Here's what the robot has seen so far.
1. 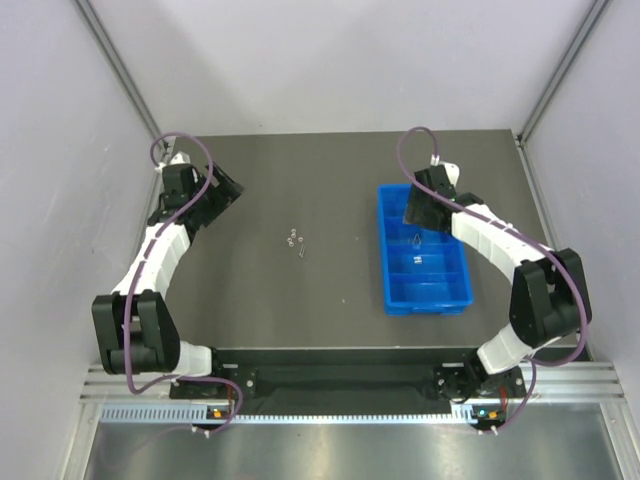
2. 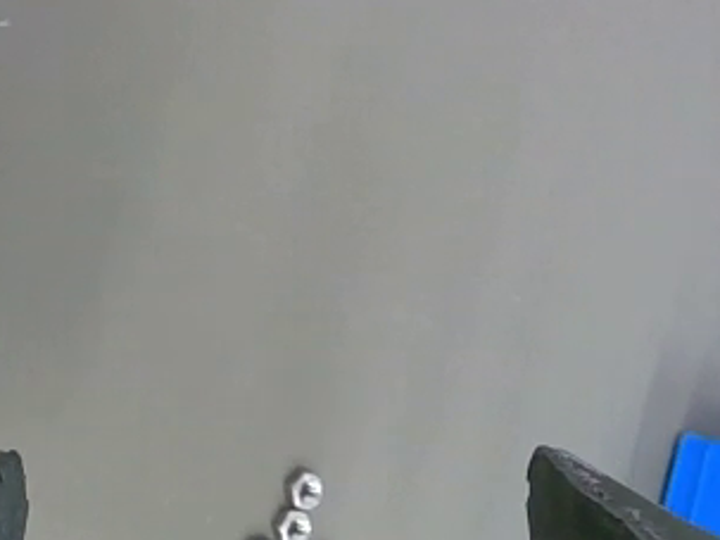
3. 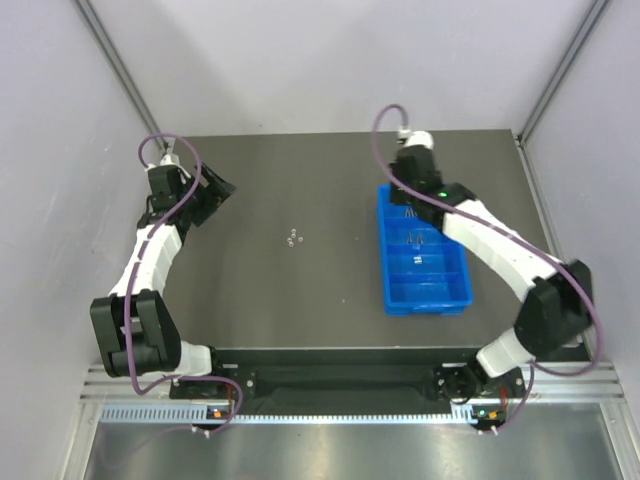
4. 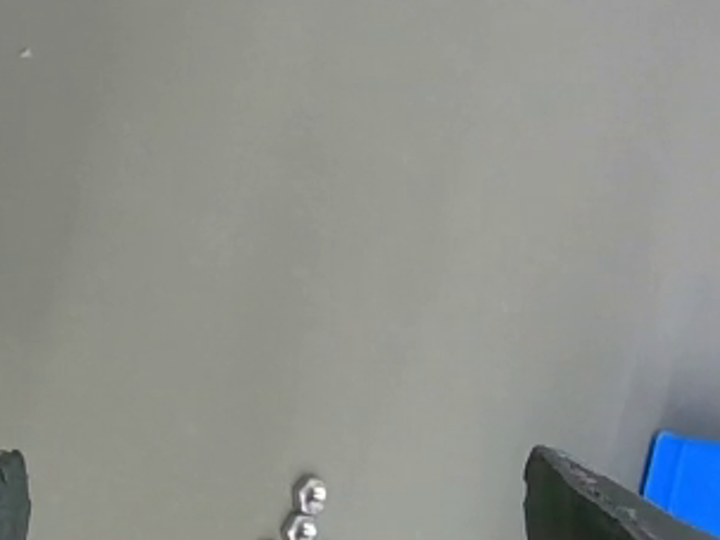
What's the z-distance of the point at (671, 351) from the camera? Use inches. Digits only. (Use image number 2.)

19.8

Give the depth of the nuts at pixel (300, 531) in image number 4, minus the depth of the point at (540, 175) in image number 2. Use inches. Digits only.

-2.9

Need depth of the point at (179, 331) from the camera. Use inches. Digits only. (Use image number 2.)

12.3

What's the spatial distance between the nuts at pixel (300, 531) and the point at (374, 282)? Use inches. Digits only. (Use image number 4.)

4.1

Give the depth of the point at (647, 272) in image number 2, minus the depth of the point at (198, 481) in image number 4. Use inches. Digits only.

6.3

